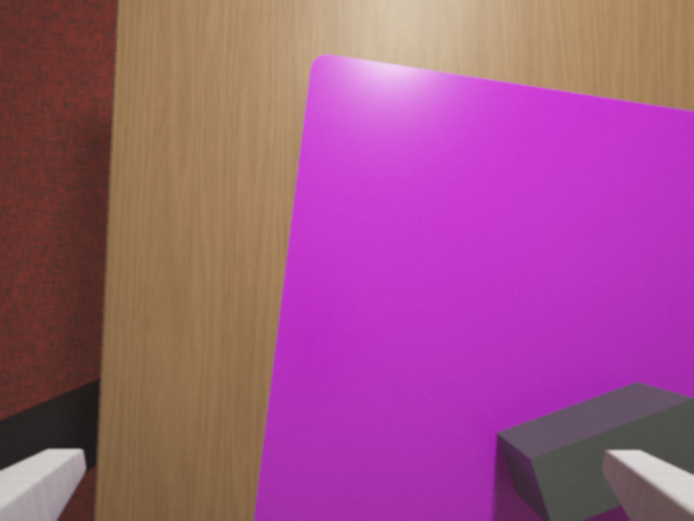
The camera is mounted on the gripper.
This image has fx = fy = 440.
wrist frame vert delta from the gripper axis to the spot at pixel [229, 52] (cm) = up by 11.3
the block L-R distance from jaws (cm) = right by 10.5
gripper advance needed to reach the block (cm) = 9.3
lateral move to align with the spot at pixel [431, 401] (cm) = right by 4.5
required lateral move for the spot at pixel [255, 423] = left
